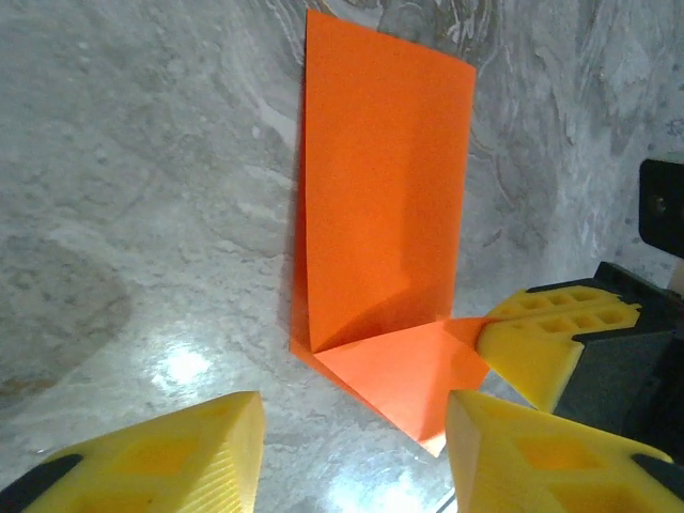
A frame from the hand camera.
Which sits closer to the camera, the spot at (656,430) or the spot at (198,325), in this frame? spot at (198,325)
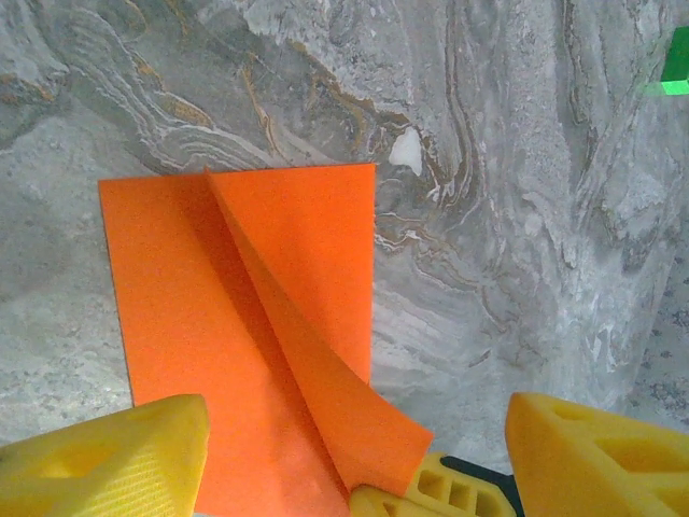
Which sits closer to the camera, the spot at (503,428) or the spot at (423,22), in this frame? spot at (423,22)
